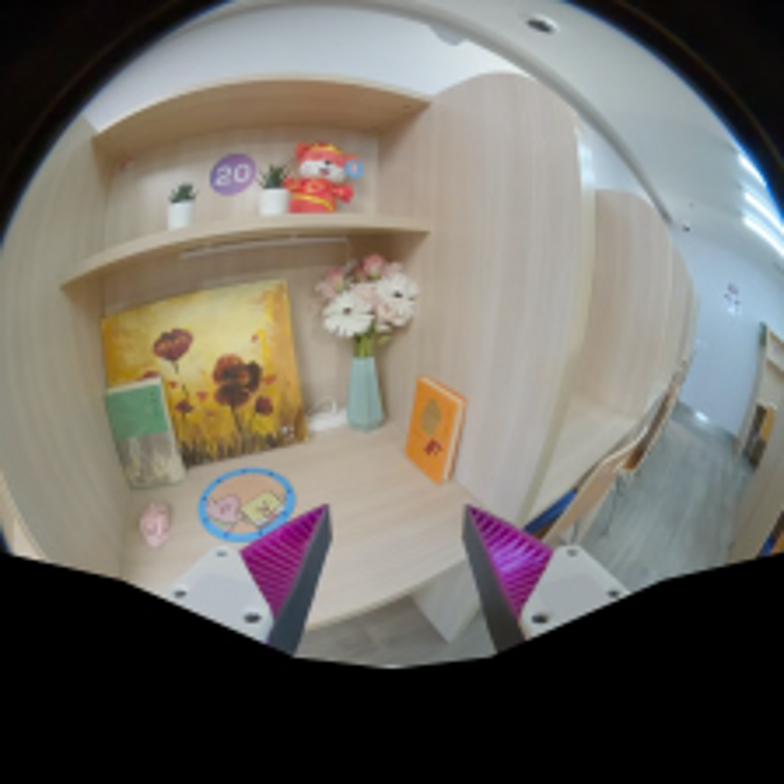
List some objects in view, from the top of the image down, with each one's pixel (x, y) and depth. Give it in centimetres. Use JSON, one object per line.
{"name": "purple round sign", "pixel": [236, 173], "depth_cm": 50.3}
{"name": "red plush toy", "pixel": [320, 180], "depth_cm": 53.3}
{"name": "small potted plant", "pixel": [274, 194], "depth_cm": 41.8}
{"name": "small potted plant", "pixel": [180, 215], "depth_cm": 35.7}
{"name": "white and pink flower", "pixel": [365, 299], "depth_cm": 63.4}
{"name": "yellow flower painting", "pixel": [225, 365], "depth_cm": 61.6}
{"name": "light blue vase", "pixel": [365, 411], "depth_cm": 76.1}
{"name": "green book", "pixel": [138, 411], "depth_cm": 49.3}
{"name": "white power strip", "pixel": [337, 418], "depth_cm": 82.8}
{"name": "orange book", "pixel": [435, 421], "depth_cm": 60.9}
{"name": "wooden chair", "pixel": [600, 481], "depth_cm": 64.0}
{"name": "blue round plate", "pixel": [239, 505], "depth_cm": 53.2}
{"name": "pink toy", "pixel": [155, 523], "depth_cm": 40.2}

